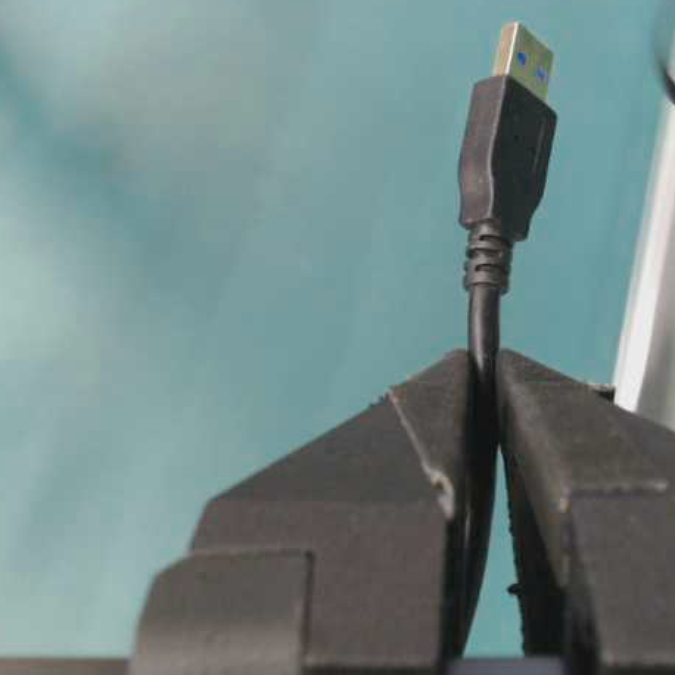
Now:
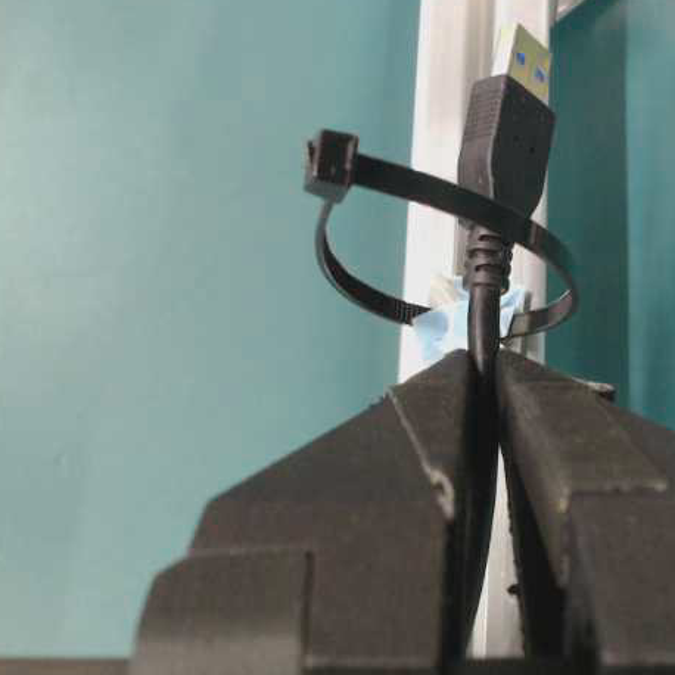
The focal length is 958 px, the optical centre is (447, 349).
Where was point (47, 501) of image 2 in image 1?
[348, 250]
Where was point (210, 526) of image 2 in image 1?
on the gripper
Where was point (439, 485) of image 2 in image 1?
on the gripper
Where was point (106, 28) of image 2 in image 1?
out of view
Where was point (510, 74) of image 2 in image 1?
moved
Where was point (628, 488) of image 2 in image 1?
on the gripper
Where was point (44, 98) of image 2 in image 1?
out of view
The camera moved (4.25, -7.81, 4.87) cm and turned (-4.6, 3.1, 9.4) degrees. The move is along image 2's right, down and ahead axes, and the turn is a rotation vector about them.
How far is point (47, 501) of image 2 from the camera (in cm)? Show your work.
Match in image 1: (348, 250)
Lens distortion: small
Corrected for the turn = (348, 250) rotated by (4.6, -3.1, -9.4) degrees = (273, 193)
Shift in y = 193 - 501 = -308 px
Pixels from centre = 193 - 349 = -156 px
Depth = (focal length × move down - pixels from centre × move ahead) / shift = (958 × (-7.81) - (-156) × 4.87) / (-308) = (-7481.98 - (-759.72)) / (-308) = -6722.26 / (-308) = 21.8 cm
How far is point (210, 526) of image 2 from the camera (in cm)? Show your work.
Match in image 1: it moves with the camera, so can't triangulate
Depth by eye ≈ 7.6 cm
